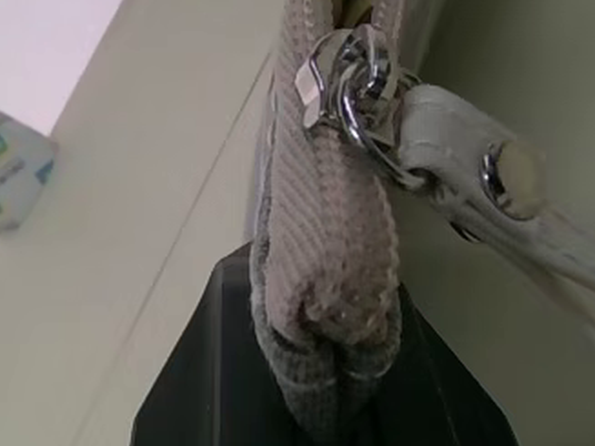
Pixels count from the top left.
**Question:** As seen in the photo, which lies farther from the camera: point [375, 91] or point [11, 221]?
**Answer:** Point [11, 221] is further away.

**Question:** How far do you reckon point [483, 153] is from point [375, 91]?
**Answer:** roughly 1.2 cm

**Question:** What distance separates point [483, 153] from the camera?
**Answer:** Around 7.1 cm.

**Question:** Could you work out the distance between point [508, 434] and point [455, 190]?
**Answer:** Around 2.3 cm, point to point.

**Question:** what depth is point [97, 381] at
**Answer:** Somewhere near 28.5 cm.

